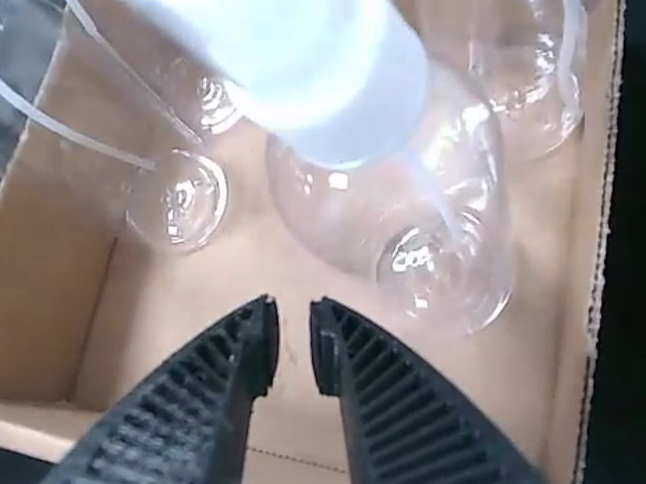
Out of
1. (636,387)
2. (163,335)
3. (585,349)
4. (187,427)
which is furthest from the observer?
(163,335)

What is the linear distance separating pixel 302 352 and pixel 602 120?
0.103m

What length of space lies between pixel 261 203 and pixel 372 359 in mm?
103

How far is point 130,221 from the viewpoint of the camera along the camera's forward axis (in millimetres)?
221

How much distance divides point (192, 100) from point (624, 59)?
0.141m

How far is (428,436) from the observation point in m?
0.095

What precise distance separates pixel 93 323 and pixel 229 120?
3.28 inches

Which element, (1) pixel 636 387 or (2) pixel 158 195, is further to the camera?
(2) pixel 158 195

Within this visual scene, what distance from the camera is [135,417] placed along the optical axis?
0.098m

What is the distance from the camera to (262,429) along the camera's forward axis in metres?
0.186

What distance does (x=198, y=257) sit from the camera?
209mm

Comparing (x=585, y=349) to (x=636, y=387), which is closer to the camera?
(x=585, y=349)

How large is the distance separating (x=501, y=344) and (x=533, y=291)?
1.7 centimetres

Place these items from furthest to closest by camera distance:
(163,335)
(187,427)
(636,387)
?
(163,335)
(636,387)
(187,427)

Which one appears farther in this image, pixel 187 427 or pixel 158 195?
pixel 158 195

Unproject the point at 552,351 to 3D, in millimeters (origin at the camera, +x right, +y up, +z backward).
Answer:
(61, -29, -169)

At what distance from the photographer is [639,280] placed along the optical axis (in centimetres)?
16.7

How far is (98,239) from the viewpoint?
0.714 ft

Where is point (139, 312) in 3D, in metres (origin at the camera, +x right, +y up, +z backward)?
(-0.061, -0.023, -0.211)

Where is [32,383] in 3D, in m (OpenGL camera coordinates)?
(-0.090, -0.044, -0.198)

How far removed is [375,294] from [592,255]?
0.070 m

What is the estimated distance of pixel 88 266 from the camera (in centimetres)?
21.5

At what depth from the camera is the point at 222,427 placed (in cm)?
9.7
